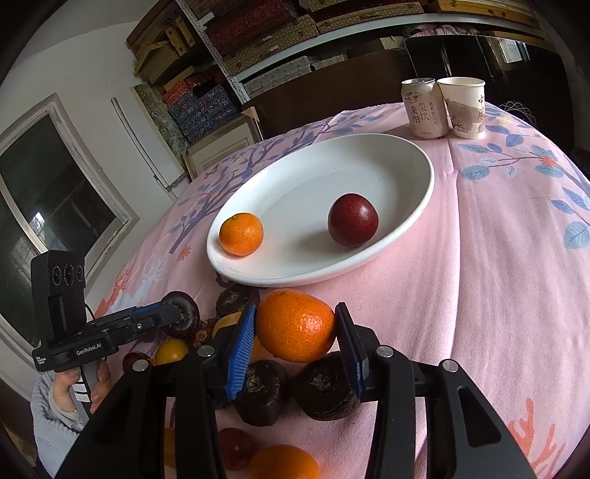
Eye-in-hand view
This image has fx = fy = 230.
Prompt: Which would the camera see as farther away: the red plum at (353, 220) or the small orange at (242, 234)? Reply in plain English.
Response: Of the red plum at (353, 220) and the small orange at (242, 234), the one with the larger depth is the small orange.

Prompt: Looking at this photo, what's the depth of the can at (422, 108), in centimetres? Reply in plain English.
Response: From the viewpoint of this photo, the can at (422, 108) is 23 cm away.

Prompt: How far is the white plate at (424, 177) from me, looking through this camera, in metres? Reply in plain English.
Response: The estimated depth of the white plate at (424, 177) from the camera is 0.17 m.

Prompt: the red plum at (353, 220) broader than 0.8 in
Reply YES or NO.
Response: YES

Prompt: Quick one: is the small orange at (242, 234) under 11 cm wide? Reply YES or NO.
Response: YES

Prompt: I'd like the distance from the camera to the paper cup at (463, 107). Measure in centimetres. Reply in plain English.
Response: From the lens, the paper cup at (463, 107) is about 19 cm away.

